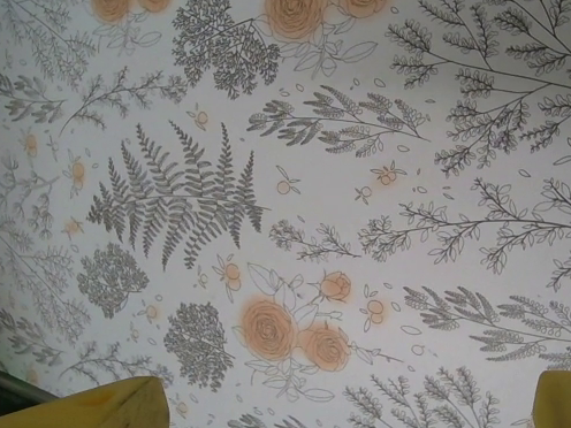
By my estimate, the floral-printed table covering is 9.9 inches from the camera.
